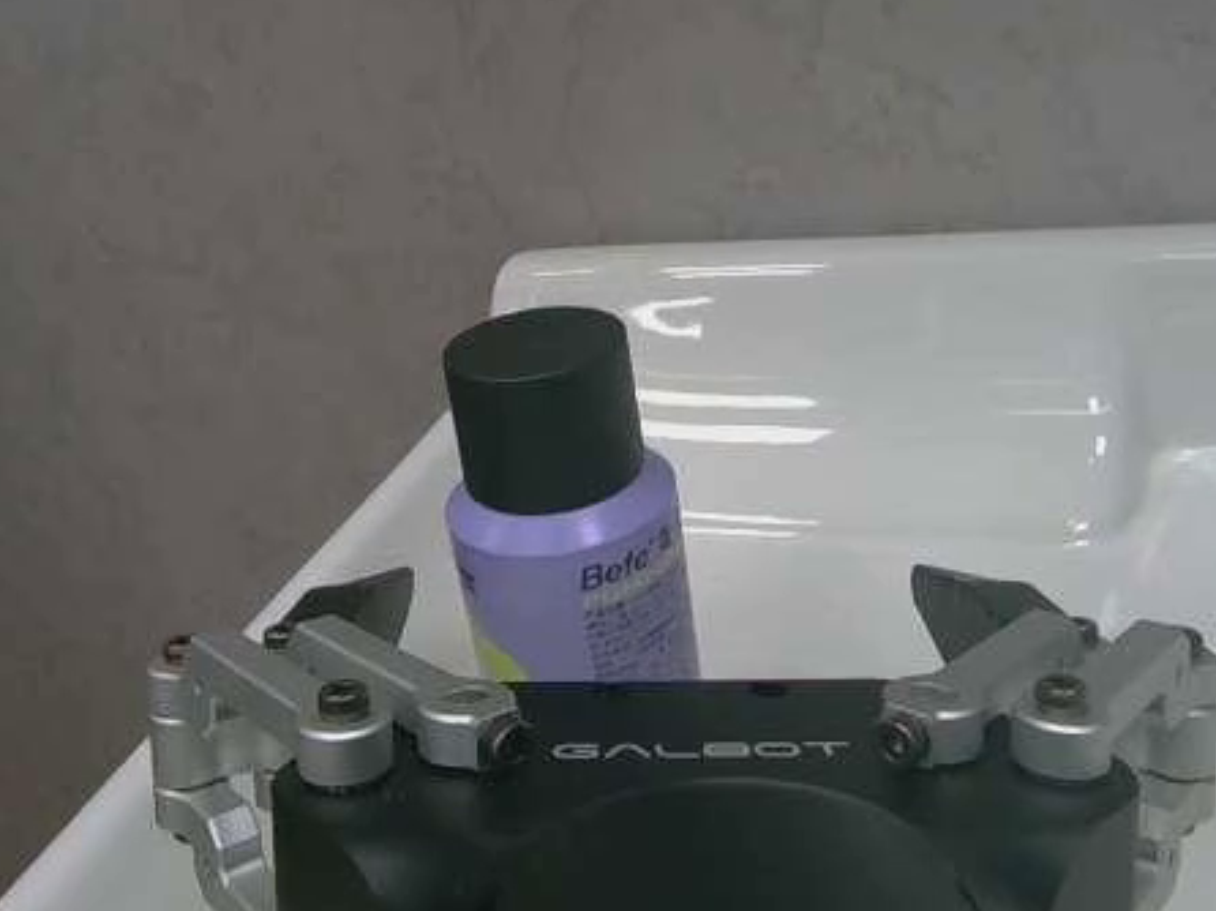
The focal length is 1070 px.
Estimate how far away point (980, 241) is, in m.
0.340
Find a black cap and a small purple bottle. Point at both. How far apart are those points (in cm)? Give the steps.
Black cap: pixel (541, 383), depth: about 17.1 cm
Small purple bottle: pixel (565, 530), depth: about 17.5 cm
Gap in the image plane: about 2.5 cm
Depth gap = 17.5 - 17.1 = 0.4 cm
Straight-line distance = sqrt(gap in the image plane^2 + depth gap^2) = sqrt(2.5^2 + 0.4^2) = 2.5 cm
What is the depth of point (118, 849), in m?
0.193
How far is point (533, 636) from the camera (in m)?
0.181
